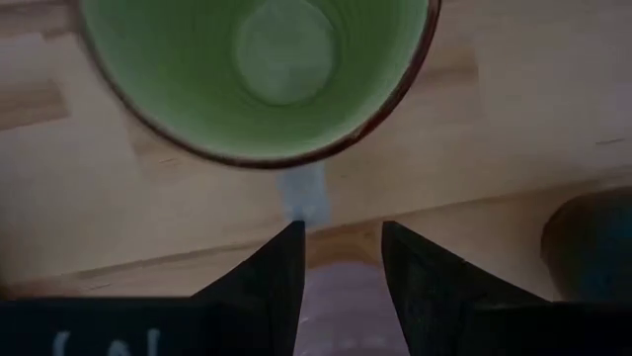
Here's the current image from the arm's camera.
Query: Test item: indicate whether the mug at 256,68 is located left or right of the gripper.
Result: Left.
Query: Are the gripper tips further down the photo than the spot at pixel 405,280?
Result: No.
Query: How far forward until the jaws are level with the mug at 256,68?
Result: 8.8 centimetres.
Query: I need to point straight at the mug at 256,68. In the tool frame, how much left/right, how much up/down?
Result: Left: 4.4 centimetres, up: 5.3 centimetres.
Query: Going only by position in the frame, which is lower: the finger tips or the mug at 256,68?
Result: The finger tips.
